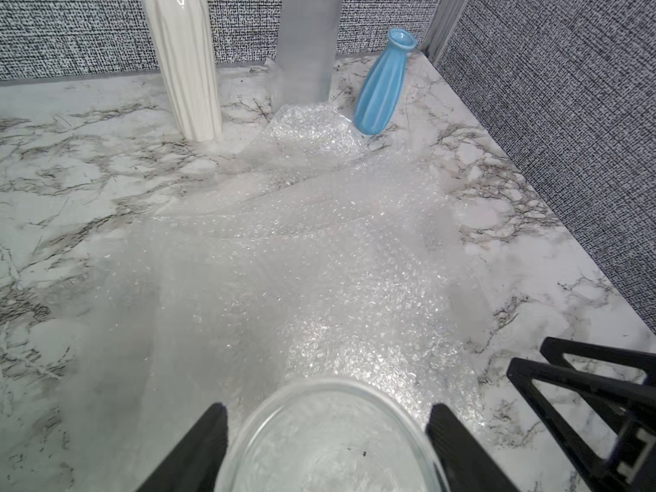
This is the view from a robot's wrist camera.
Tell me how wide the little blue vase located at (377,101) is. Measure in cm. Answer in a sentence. The real-world width of the little blue vase located at (377,101) is close to 5.0 cm.
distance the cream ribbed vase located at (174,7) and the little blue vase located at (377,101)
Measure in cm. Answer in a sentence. The vector from the cream ribbed vase located at (174,7) to the little blue vase located at (377,101) has a length of 25.9 cm.
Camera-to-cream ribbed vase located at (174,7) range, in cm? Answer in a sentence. The cream ribbed vase located at (174,7) has a depth from the camera of 26.5 cm.
